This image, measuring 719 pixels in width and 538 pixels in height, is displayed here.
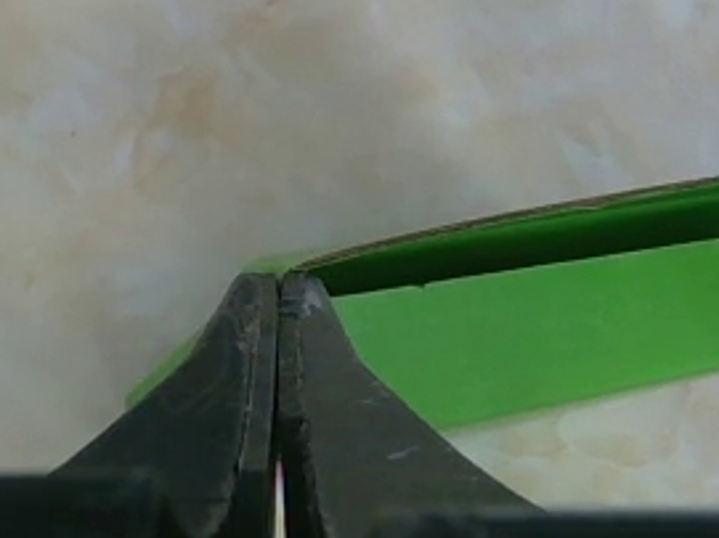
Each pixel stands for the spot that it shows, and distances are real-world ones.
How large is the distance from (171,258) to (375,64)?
0.084m

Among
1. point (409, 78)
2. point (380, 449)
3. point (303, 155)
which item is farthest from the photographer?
point (409, 78)

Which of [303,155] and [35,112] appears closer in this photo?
[35,112]

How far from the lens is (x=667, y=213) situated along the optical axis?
193mm

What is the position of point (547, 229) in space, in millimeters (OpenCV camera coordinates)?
(32, -7, 182)

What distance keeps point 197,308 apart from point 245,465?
0.162 meters

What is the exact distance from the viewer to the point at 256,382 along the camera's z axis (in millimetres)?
103

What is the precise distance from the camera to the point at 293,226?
0.259m

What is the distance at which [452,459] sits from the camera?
8.6 cm

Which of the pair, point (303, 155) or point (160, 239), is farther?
point (303, 155)

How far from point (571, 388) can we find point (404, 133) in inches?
4.56

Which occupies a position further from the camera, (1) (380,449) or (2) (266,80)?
(2) (266,80)

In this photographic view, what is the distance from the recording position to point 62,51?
0.818ft

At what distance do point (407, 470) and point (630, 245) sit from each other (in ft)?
0.404

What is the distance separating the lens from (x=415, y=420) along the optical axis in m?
0.095

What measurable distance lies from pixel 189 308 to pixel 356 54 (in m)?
0.089

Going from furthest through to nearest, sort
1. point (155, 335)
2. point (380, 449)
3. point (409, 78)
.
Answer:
1. point (409, 78)
2. point (155, 335)
3. point (380, 449)

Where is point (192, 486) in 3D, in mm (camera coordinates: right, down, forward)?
(-12, 16, 77)

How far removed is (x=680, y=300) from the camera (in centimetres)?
19.3

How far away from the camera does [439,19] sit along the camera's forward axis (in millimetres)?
299

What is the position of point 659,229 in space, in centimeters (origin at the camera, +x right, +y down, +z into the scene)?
(5.5, -0.8, 19.5)

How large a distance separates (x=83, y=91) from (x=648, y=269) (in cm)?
14.0

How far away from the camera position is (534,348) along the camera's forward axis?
17.8cm
